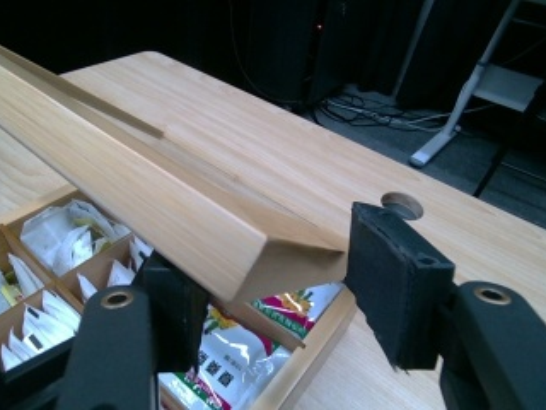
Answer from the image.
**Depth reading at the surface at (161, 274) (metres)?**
Relative to the camera, the surface at (161, 274) sits at a depth of 0.069 m.

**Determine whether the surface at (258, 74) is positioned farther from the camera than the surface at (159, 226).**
yes

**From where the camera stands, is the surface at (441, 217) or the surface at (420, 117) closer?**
The nearer to the camera, of the surface at (441, 217) and the surface at (420, 117), is the surface at (441, 217).

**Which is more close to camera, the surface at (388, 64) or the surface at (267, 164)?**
Checking the surface at (388, 64) against the surface at (267, 164), the one with less depth is the surface at (267, 164).

